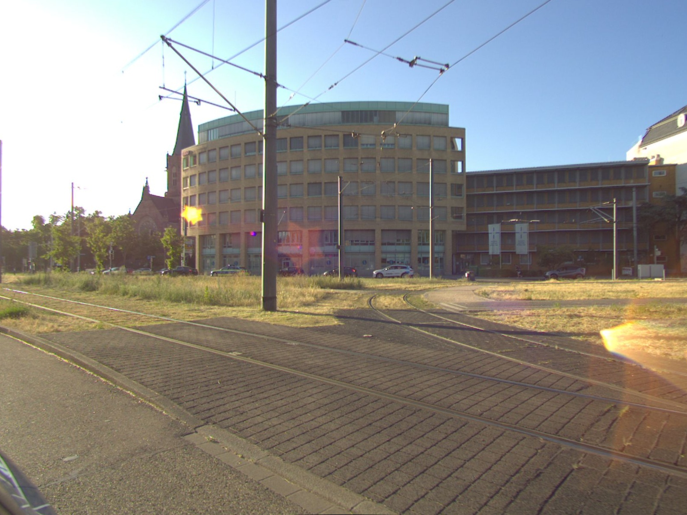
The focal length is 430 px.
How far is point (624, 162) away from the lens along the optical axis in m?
63.1

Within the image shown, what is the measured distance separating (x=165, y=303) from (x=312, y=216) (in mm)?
48943

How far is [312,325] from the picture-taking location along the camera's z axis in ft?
34.7

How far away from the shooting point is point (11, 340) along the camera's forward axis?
885 cm

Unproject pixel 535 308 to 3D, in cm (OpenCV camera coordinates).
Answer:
(587, 152, 1307)

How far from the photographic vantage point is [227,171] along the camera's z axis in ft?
231

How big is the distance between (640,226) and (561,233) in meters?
10.4

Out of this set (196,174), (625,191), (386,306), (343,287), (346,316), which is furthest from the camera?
(196,174)

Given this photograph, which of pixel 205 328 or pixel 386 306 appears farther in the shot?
pixel 386 306

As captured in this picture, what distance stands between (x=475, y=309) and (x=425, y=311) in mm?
1530

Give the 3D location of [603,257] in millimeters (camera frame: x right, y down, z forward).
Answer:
(38988, -27, 64033)

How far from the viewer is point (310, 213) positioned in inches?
2559

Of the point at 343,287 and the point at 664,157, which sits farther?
the point at 664,157

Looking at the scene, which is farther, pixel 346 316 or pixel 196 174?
pixel 196 174

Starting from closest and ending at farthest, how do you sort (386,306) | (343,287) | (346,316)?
(346,316), (386,306), (343,287)

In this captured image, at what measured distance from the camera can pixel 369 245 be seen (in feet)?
211

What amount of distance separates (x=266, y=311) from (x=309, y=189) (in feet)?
176

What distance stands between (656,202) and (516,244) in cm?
2377

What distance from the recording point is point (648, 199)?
62.4m

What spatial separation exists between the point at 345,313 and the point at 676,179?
6959 cm

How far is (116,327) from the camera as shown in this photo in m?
10.5

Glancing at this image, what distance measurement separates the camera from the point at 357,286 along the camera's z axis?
26341mm

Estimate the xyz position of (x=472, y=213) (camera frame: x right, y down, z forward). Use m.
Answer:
(21.35, -7.10, 70.33)
